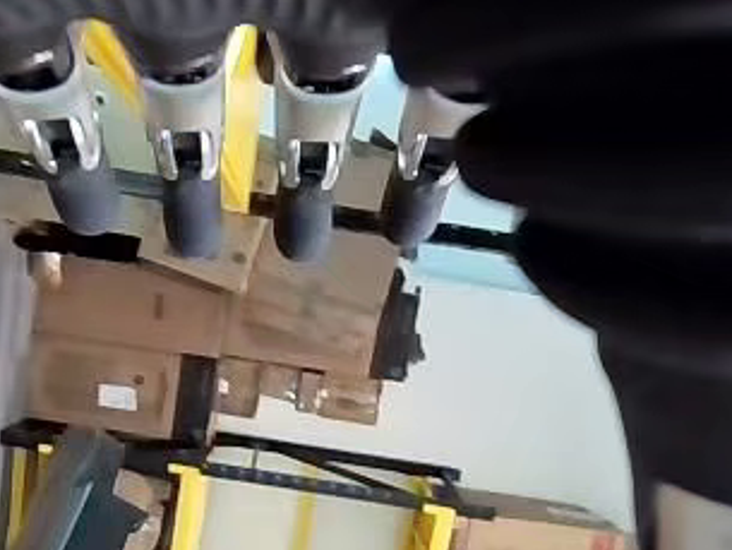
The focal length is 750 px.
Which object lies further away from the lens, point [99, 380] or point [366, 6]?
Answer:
I think point [99, 380].
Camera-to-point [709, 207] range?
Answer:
The depth is 7.4 cm.
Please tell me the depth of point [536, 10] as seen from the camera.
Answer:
Around 7.2 cm.
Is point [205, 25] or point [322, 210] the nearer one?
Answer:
point [205, 25]
